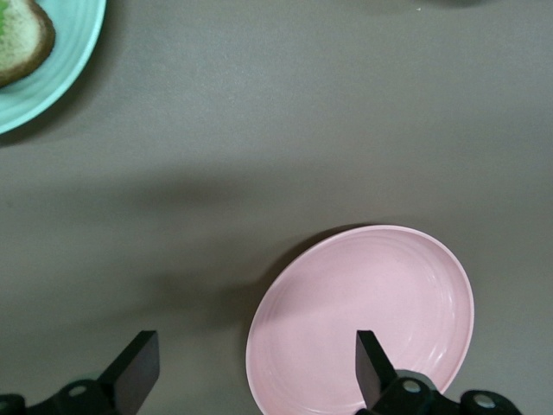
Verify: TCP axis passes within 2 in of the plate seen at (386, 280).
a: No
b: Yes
a
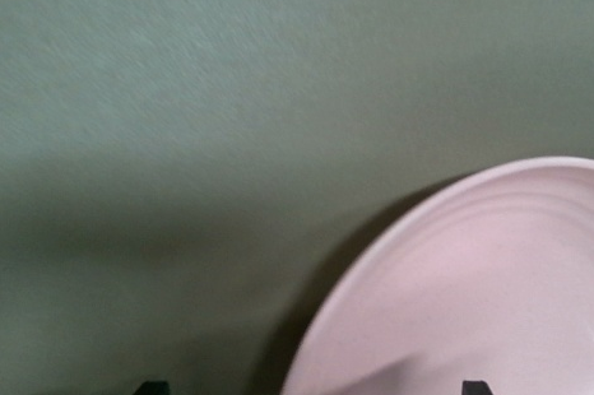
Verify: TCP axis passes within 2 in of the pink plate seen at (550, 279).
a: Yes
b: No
b
